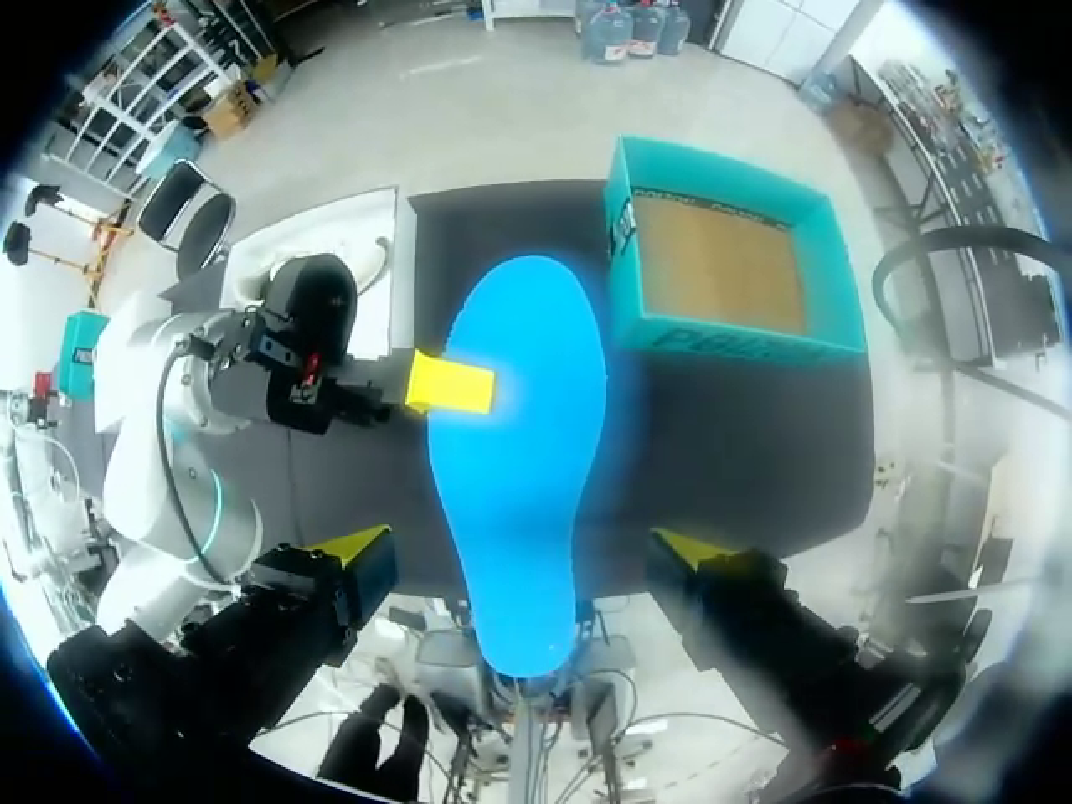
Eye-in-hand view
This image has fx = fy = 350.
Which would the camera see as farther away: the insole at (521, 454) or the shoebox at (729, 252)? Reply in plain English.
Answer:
My answer is the shoebox.
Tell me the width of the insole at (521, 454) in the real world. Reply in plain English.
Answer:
It measures about 8.0 cm.
